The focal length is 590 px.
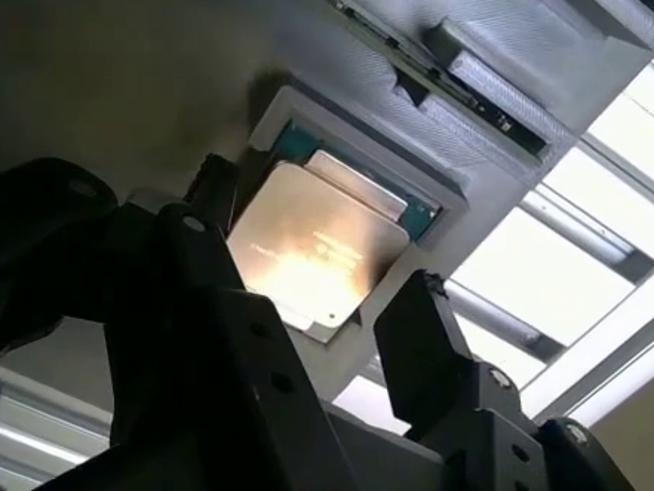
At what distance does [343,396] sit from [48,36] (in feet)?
0.481

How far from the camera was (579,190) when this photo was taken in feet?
0.576

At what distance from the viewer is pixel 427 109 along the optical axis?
128 millimetres

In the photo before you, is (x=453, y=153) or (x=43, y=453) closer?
(x=453, y=153)

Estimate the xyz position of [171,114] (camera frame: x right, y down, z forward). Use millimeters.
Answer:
(-40, -33, 149)

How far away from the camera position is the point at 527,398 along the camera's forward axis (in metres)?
0.218

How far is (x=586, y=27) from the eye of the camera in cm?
14.3

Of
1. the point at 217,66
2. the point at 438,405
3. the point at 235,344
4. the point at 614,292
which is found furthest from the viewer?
the point at 614,292

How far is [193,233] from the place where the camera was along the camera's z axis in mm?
111

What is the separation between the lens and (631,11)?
12.2cm

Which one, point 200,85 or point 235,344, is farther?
point 200,85

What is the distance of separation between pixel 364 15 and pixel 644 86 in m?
0.079

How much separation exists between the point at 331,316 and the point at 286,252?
0.081 feet

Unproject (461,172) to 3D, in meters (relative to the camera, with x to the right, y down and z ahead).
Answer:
(0.036, -0.019, 0.160)

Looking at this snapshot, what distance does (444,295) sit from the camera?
0.147 metres

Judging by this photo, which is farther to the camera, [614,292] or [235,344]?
[614,292]

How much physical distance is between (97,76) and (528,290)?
0.143 meters

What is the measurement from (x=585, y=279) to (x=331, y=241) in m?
0.091

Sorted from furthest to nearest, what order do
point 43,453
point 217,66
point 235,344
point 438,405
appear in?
1. point 43,453
2. point 217,66
3. point 438,405
4. point 235,344

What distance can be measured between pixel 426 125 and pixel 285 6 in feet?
0.150

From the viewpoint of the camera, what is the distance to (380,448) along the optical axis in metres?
0.086

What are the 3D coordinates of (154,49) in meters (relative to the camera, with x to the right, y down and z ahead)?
(-0.042, -0.047, 0.141)

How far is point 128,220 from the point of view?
11.2cm
